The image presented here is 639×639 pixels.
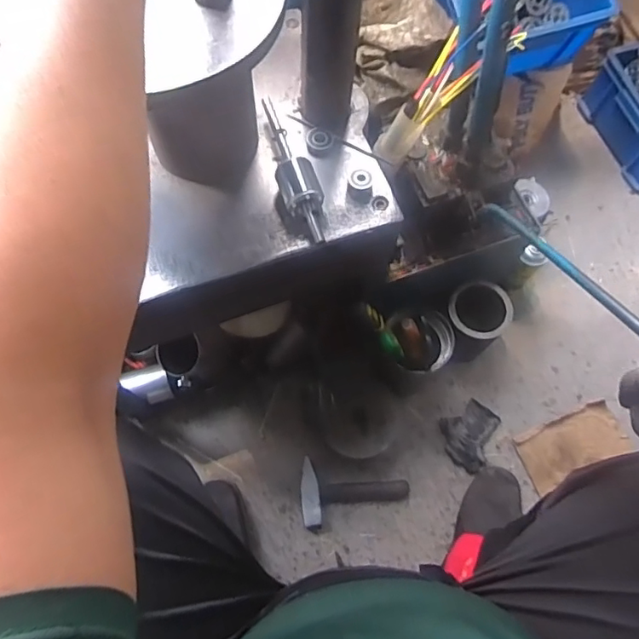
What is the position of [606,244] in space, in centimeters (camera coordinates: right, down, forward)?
(62.7, -16.5, 114.0)

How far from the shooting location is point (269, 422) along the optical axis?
0.978 m

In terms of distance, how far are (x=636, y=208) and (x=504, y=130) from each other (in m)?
0.366

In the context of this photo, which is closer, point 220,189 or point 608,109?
point 220,189

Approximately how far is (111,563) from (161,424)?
0.798 m

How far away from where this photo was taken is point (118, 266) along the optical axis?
251mm

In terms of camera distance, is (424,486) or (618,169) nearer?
(424,486)

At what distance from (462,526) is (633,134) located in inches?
36.22

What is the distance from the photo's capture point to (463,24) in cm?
62.5

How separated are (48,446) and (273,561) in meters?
0.776

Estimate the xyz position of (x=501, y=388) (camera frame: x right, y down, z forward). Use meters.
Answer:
(0.354, 0.133, 1.014)

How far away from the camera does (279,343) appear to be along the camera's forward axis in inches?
37.75

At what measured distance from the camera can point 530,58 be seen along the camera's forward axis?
1002mm

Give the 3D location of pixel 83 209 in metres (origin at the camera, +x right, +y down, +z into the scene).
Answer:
(-0.102, -0.048, 0.225)

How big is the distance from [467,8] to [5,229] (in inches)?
23.60

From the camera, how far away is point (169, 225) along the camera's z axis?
24.54 inches

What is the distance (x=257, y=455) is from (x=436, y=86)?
2.224 feet

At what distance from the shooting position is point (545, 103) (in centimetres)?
111.4

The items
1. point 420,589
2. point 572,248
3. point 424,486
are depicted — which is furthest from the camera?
point 572,248

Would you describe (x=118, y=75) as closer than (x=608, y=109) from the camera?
Yes

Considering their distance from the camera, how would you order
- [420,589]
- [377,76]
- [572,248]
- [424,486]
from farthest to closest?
[572,248]
[424,486]
[377,76]
[420,589]

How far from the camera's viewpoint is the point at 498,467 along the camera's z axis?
0.932m

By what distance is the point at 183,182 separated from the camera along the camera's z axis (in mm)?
643
